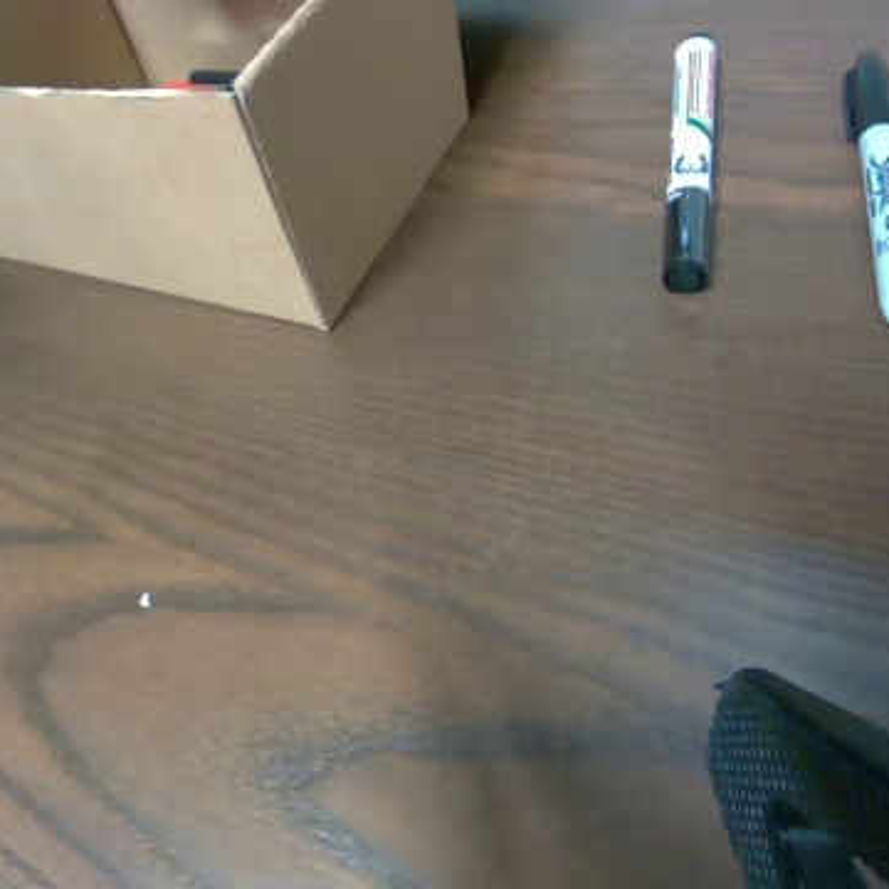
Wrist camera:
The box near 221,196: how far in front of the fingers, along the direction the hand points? 7.8 inches.
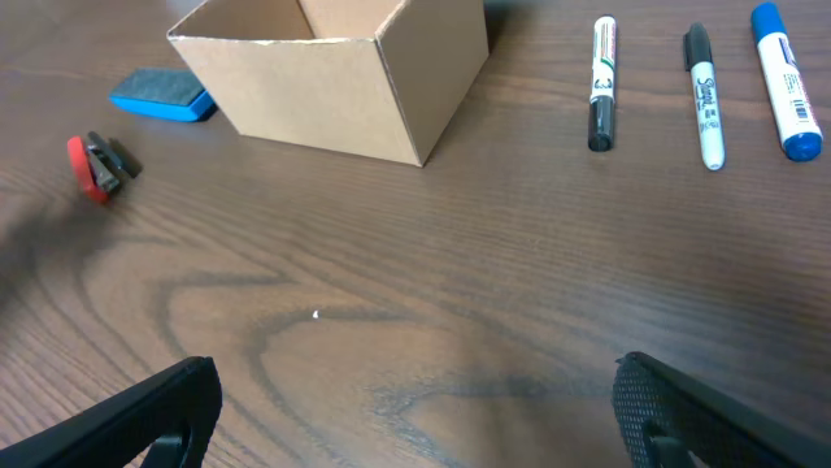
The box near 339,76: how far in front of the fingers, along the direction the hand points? 7.5 inches.
